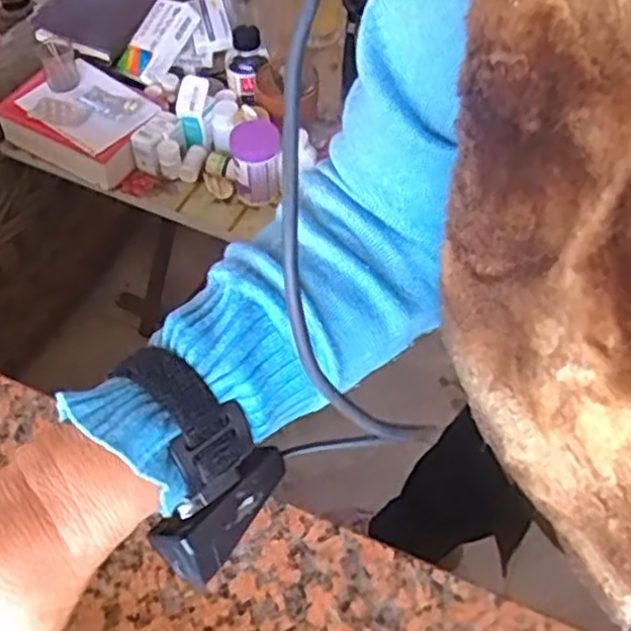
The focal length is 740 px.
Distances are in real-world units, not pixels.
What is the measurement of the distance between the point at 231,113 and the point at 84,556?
813 millimetres

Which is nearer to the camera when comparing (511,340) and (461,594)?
(511,340)

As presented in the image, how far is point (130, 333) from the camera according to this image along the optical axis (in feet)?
4.68

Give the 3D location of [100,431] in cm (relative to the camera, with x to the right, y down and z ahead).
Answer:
(-8.4, 4.5, 28.4)

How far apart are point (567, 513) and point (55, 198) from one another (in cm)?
113.9

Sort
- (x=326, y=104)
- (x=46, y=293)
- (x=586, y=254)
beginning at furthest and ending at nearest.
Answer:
(x=46, y=293), (x=326, y=104), (x=586, y=254)

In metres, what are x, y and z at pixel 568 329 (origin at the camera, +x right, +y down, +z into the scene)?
(0.084, 0.004, 0.253)

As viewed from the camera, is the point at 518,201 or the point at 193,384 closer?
the point at 518,201

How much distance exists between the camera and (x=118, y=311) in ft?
4.70

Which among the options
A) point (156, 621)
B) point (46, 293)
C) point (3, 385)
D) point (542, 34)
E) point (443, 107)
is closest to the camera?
point (542, 34)

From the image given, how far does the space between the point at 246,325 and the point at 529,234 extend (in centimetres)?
12.0

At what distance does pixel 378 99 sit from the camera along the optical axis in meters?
0.29

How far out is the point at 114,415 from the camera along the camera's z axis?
0.29 meters

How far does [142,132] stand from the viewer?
969 millimetres

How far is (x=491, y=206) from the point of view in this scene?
25.8 cm

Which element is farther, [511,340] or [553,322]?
[511,340]

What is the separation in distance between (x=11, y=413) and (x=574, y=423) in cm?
35.5

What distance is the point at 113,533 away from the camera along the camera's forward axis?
0.931 ft

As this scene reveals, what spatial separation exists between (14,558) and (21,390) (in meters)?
0.23

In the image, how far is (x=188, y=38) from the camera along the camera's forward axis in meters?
1.06

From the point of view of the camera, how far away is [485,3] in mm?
215

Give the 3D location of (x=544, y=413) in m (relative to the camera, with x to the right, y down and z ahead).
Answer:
(0.086, 0.037, 0.287)

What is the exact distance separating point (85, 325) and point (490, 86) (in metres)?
1.30
